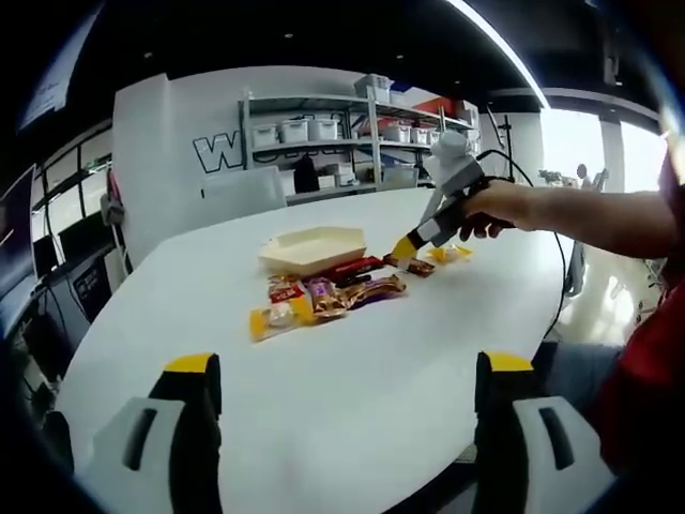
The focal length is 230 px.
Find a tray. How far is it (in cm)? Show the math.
Pixel: (305, 252)
Endpoints: (262, 261), (364, 241)
Size in the image = √((364 − 262)² + (261 − 241)²) = 104 px
Real size ≈ 20.1 cm
Distance = focal length × real size ÷ size in the image = 230 × 20.1 ÷ 104 = 44.5 cm
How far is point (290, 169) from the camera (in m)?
2.639
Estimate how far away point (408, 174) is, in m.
2.507
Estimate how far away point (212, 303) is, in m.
0.303
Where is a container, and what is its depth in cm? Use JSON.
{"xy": [322, 129], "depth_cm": 216.2}
